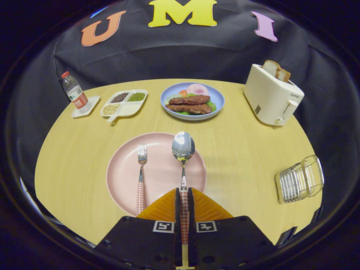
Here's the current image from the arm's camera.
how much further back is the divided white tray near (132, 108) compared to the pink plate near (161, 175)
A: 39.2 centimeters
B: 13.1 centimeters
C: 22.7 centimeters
B
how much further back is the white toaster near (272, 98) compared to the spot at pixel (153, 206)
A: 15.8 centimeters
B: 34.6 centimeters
A
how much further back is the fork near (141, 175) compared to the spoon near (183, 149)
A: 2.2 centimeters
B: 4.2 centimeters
B
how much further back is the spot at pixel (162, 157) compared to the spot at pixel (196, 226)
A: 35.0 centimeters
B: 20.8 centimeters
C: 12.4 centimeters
B
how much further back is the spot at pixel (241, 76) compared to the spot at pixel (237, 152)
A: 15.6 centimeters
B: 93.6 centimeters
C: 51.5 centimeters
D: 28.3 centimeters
D
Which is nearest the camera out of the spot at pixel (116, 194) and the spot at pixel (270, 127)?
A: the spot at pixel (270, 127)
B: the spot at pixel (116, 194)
B
